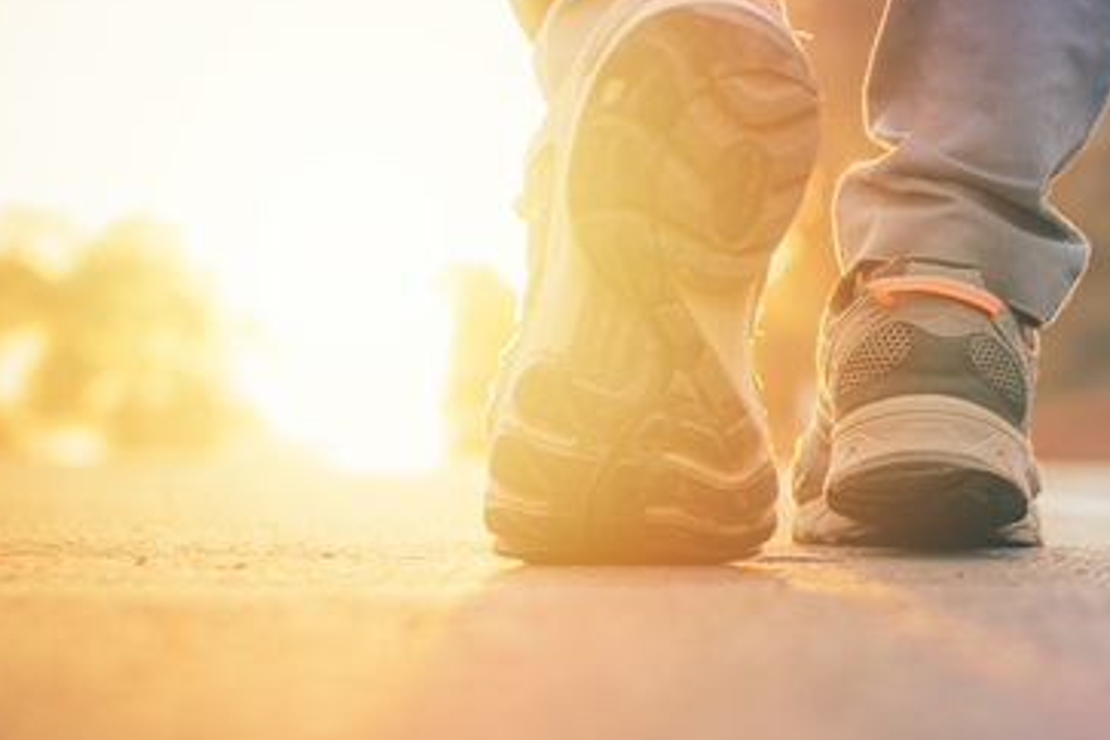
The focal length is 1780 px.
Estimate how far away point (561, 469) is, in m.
0.621
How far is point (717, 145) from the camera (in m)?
0.630
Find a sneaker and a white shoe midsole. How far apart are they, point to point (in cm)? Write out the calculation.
Sneaker: at (655, 276), depth ≈ 63.3 cm
White shoe midsole: at (931, 438), depth ≈ 68.6 cm
Difference in the image plane ≈ 11.9 cm
Depth difference = 68.6 - 63.3 = 5.3 cm
Total distance = √(difference in the image plane² + depth difference²) = √(11.9² + 5.3²) = 13.0 cm
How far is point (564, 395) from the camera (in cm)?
62.7
